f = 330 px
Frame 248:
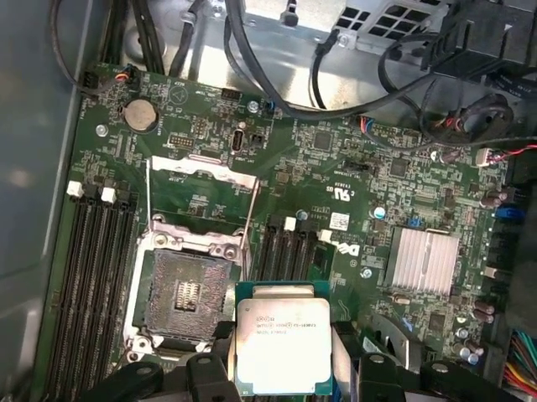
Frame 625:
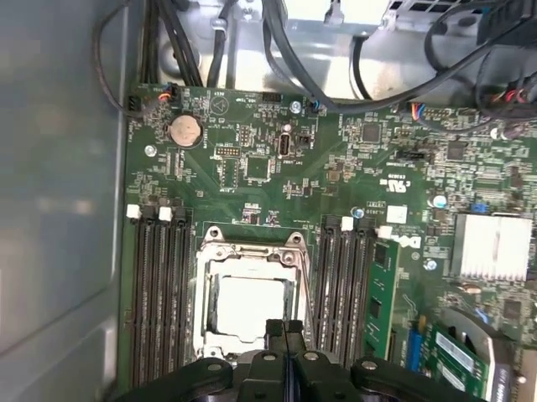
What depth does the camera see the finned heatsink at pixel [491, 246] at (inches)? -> about 8.6 inches
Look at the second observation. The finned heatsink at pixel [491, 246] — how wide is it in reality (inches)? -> about 1.9 inches
